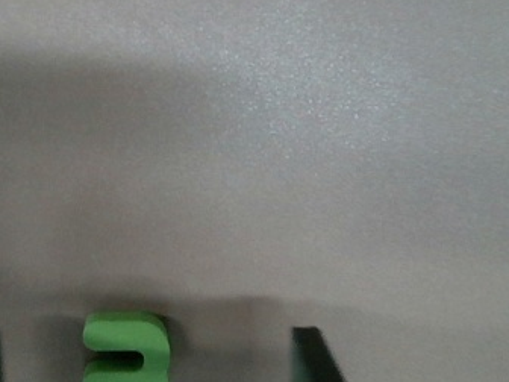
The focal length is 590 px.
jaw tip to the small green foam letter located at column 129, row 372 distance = 0.8 centimeters
